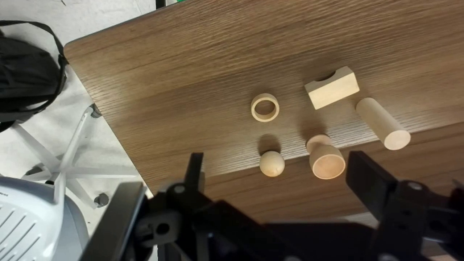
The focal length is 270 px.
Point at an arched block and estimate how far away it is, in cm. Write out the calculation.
Location: (332, 88)
Opposite edges: (328, 78), (338, 100)
Apparent size = sqrt((338 - 328)^2 + (100 - 78)^2) = 24 px
Physical size ≈ 3.3 cm
Distance from the camera = focal length * physical size / apparent size = 270 * 3.3 / 24 = 37.1 cm
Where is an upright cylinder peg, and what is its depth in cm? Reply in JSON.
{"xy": [383, 123], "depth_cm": 33.4}
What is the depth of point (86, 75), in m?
0.391
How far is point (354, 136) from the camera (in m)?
0.426
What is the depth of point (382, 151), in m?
0.438
